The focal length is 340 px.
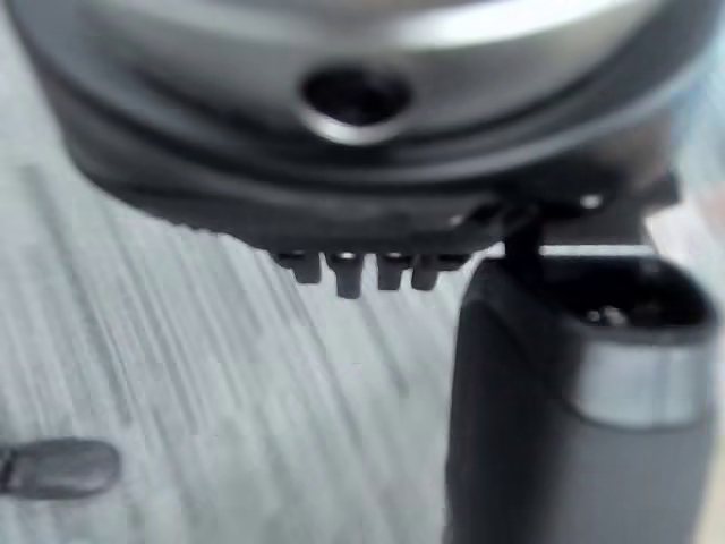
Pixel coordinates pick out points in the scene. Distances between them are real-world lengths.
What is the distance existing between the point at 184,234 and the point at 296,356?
0.26m

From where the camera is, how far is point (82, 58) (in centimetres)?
4.5

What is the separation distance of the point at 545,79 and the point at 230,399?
0.55 m

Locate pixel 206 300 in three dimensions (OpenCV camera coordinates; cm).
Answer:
(-25.9, 1.2, 51.2)

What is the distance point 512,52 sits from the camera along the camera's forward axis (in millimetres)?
41

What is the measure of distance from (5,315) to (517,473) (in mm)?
611

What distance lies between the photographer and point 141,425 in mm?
449

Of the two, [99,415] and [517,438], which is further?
[99,415]

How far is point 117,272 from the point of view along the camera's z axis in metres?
0.47

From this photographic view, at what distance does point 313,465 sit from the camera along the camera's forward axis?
529 mm

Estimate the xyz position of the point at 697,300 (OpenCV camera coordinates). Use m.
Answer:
(0.041, 0.001, 0.043)

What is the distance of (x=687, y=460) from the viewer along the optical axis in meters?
0.04

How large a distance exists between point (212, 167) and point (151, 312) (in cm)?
52.8

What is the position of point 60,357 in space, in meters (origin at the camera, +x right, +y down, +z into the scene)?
(-0.406, 0.081, 0.430)

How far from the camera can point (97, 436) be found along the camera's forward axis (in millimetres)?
429

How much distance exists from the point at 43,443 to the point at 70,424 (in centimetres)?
3.3

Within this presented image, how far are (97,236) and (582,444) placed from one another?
23.98 inches

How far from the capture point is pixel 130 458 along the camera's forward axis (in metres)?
0.44

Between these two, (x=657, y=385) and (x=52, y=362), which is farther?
(x=52, y=362)

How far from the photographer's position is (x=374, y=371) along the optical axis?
594mm

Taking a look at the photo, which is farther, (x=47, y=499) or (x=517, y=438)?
(x=47, y=499)

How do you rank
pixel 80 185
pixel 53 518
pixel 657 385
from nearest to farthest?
pixel 657 385
pixel 53 518
pixel 80 185

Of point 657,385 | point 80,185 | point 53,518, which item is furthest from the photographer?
point 80,185
